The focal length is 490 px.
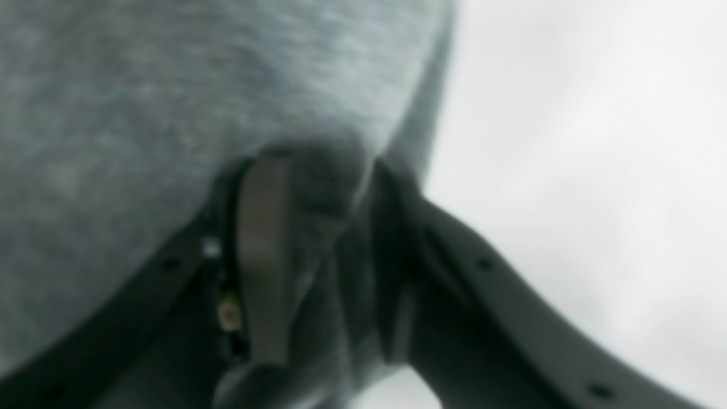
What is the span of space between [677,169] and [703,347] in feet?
0.137

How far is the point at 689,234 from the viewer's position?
0.394 ft

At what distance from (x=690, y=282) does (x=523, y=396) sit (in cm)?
8.1

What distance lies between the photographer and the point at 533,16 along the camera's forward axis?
128 millimetres

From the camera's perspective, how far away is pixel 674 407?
0.055 meters

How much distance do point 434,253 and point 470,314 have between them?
0.015 meters

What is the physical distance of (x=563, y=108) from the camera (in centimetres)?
12.5

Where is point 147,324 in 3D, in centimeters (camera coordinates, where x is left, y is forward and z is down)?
(3.1, 6.7, 1.7)

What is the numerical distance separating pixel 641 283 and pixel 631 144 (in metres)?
0.033

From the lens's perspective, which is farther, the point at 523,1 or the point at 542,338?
the point at 523,1

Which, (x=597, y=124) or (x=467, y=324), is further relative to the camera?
(x=597, y=124)

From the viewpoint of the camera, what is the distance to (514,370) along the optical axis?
63 millimetres

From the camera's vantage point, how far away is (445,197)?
0.125 metres

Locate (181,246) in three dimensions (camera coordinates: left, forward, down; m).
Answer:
(0.033, 0.086, 0.008)

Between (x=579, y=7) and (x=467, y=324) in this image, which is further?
(x=579, y=7)

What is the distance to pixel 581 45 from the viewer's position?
0.416 feet

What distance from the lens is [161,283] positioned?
0.251 feet

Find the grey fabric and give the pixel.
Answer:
(116, 75)
